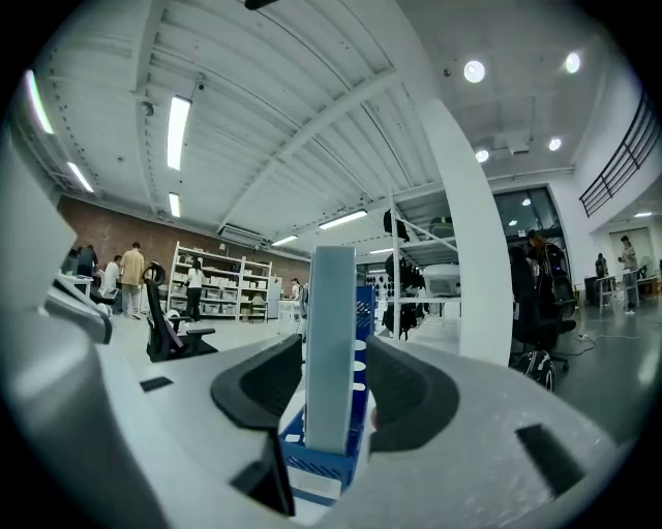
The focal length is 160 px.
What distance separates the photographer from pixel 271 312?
4871mm

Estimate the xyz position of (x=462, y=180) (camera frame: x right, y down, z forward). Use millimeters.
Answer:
(784, -484, 720)

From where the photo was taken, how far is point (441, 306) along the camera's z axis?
2.89m

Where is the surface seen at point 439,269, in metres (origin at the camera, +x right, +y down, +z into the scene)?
(0.786, 0.066, 1.027)

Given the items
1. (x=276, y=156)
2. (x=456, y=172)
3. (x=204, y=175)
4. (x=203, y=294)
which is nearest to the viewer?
(x=456, y=172)

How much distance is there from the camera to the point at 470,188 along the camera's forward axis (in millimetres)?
690

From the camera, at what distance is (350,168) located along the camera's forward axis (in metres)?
2.23

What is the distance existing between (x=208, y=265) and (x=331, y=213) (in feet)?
13.57

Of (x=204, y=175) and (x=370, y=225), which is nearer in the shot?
(x=204, y=175)

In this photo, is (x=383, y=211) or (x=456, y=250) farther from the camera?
(x=383, y=211)

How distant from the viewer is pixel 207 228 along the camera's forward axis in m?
4.38

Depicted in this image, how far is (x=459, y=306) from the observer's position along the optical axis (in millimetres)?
3430

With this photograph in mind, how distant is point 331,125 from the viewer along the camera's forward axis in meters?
1.52

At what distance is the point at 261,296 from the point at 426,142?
5.64 m

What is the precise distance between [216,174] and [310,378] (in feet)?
10.94

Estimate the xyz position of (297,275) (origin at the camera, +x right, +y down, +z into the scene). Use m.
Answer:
(-1.380, 0.584, 5.933)

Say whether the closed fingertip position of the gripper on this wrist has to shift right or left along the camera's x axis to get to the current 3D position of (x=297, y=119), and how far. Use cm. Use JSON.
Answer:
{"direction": "left", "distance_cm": 40.5}

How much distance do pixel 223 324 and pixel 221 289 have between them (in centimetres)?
117.0

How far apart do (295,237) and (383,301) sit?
4045mm

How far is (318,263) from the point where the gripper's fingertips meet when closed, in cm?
5.8

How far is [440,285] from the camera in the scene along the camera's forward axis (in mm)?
999

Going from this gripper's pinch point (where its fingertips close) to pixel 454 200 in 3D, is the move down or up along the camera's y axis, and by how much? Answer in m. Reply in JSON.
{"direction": "up", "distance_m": 0.403}

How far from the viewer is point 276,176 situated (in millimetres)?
2395

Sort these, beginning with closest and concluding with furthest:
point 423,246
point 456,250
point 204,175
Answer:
point 456,250, point 423,246, point 204,175

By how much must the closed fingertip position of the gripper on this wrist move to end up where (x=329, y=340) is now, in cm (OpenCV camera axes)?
(0.4, 1.3, 1.4)

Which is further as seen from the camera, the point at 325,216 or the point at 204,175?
the point at 325,216

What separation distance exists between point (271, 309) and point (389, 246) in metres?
4.44
